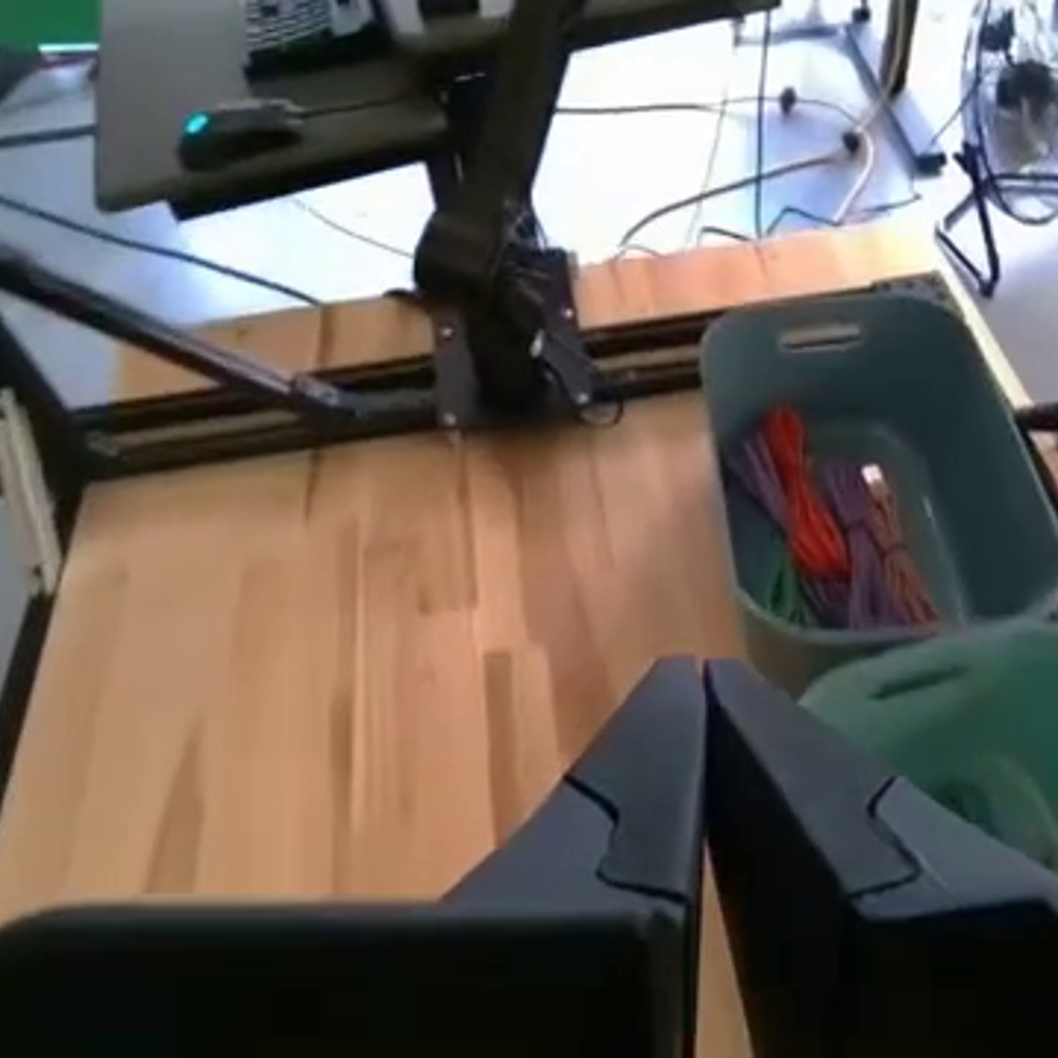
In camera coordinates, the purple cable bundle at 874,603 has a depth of 0.662 metres.
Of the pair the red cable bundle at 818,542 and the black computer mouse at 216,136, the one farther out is the black computer mouse.
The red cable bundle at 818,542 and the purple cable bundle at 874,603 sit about 0.058 metres from each other.
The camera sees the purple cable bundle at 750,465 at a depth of 0.716 metres.
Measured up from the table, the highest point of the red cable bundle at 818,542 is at 0.037 metres.
